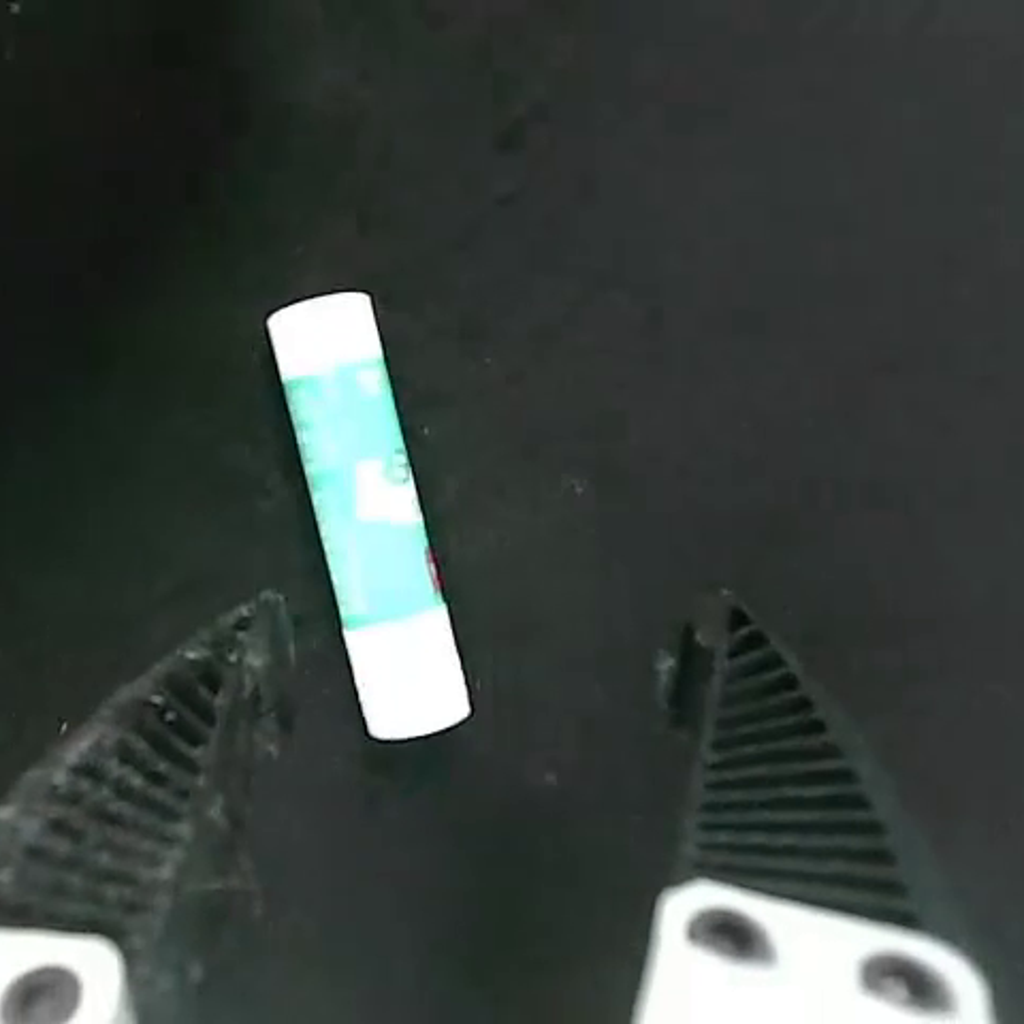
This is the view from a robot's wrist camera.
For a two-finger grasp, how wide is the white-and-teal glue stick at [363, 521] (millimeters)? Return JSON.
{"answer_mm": 21}
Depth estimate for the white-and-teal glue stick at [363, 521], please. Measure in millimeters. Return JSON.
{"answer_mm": 185}
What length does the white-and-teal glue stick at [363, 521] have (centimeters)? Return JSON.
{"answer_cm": 8.7}
